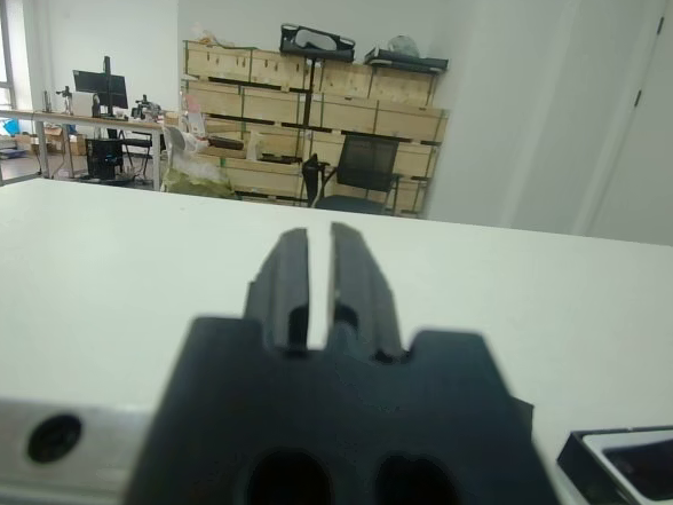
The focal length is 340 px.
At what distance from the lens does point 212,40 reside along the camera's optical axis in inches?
88.71

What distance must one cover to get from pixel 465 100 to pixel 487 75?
0.183 m

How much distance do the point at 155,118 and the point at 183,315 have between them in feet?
10.008

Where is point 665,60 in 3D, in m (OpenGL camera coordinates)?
(1.863, 1.089, -1.959)

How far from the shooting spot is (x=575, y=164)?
228.2 centimetres

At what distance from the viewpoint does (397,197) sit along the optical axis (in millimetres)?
2513

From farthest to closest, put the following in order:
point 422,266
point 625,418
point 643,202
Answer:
1. point 643,202
2. point 422,266
3. point 625,418

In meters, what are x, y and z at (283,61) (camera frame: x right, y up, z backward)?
(-0.364, 1.300, -2.313)

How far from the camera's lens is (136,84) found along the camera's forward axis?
3.082 m

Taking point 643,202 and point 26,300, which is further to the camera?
point 643,202

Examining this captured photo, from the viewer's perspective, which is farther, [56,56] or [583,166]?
[56,56]

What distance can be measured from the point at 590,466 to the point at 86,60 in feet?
13.919

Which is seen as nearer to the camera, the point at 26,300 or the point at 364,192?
the point at 26,300

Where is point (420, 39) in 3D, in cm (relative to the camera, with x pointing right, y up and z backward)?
(59.3, 150.9, -247.1)

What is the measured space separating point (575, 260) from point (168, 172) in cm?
204.7

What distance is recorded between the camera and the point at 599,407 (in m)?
0.225

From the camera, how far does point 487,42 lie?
213.5 centimetres

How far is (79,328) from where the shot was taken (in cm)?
22.2

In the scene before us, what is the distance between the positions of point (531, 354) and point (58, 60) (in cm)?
437.1

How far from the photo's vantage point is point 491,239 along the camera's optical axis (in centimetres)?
62.9

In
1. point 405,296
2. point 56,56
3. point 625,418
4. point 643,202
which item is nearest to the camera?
point 625,418

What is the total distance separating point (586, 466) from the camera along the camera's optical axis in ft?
0.528

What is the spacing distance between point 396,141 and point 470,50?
67.0 centimetres
